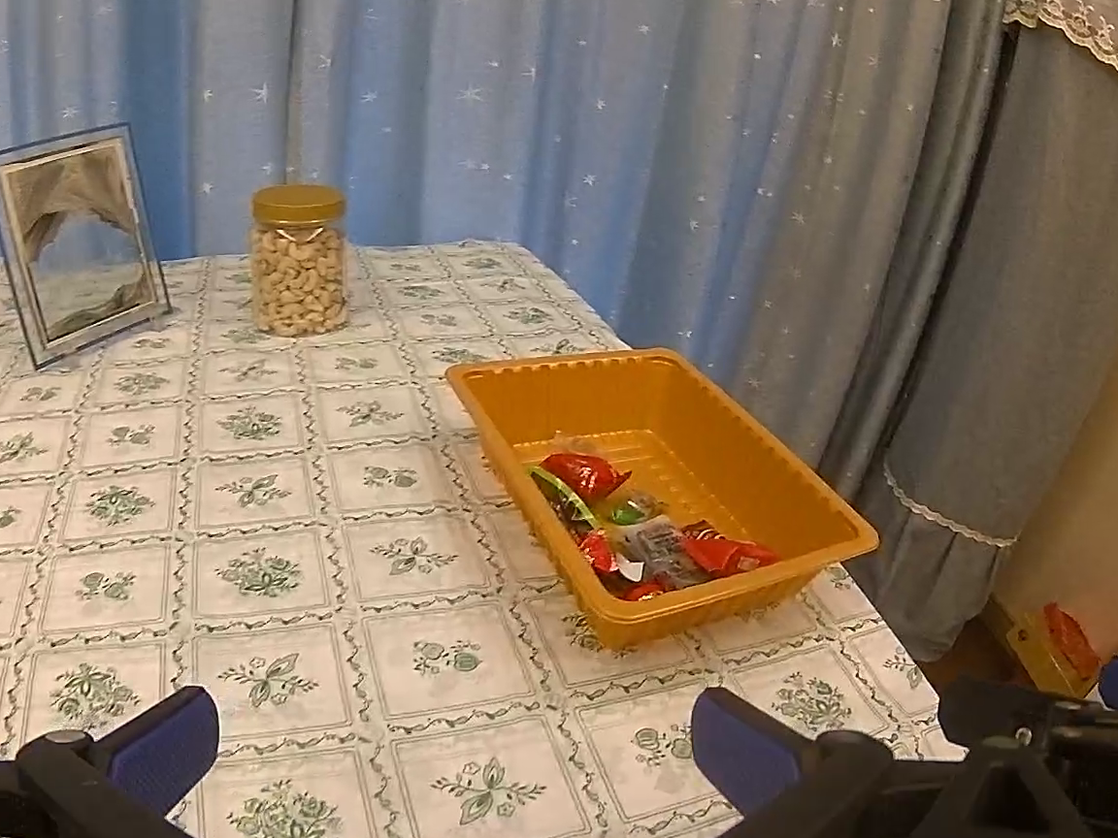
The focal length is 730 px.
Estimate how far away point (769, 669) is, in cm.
40.5
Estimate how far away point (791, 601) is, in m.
0.45
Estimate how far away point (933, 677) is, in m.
1.37
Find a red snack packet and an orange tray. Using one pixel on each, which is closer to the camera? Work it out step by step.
Red snack packet: at (590, 475), depth: about 49.0 cm
Orange tray: at (693, 448), depth: about 56.0 cm
Depths: 49.0 < 56.0
Closer to the camera: red snack packet
